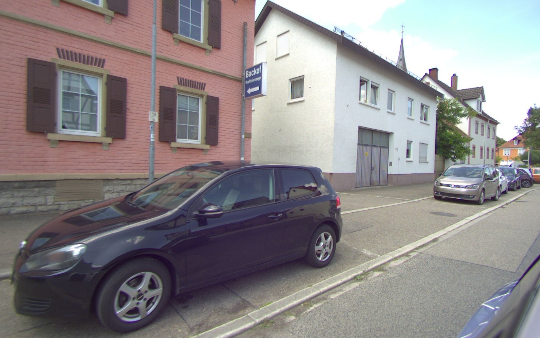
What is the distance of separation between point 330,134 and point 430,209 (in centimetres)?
574

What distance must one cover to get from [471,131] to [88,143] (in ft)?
115

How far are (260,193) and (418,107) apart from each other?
66.8 feet

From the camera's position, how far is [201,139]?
9.08 m

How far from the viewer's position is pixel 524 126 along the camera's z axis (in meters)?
32.5

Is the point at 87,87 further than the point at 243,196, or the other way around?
the point at 87,87

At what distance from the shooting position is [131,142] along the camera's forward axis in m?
7.56

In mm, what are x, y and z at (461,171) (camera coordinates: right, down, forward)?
(9458, 278, 13522)

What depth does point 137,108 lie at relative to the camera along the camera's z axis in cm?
763

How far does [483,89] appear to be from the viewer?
32.6 meters

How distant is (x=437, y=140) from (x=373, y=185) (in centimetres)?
1036

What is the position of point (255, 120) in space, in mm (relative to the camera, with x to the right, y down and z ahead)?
(-717, -2859, 18309)

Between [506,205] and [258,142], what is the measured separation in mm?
12687

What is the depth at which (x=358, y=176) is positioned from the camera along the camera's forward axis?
15853 mm

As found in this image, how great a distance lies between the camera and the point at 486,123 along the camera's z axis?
33784 mm

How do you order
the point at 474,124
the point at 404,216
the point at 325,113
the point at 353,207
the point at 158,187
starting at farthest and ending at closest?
the point at 474,124 → the point at 325,113 → the point at 353,207 → the point at 404,216 → the point at 158,187

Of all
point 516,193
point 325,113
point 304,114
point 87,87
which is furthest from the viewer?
point 516,193

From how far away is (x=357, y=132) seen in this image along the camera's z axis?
1493 centimetres

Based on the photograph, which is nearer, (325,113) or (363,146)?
(325,113)

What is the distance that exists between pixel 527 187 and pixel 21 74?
95.1 ft

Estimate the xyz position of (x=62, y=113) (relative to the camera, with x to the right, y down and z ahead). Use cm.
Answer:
(-482, -119, 661)

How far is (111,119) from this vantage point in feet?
23.4

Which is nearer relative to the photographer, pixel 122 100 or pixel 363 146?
pixel 122 100
